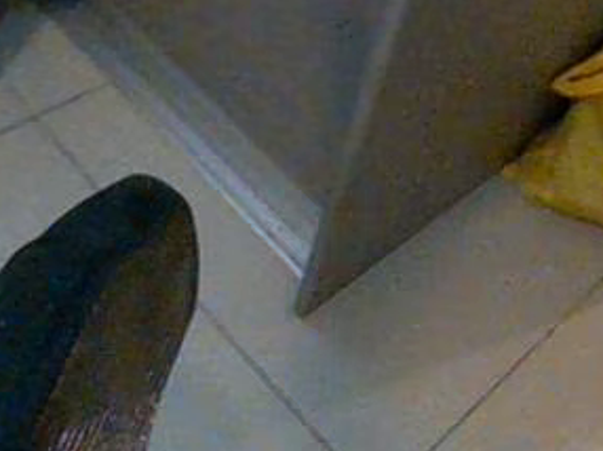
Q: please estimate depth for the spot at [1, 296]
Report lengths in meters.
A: 0.073 m
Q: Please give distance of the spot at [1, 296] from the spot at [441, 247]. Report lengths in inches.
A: 35.2 in
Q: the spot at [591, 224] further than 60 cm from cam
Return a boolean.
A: True
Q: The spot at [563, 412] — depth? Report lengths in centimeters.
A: 86.1 cm
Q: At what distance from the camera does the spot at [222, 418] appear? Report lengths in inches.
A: 32.5 in
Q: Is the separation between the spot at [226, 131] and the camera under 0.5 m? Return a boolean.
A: False
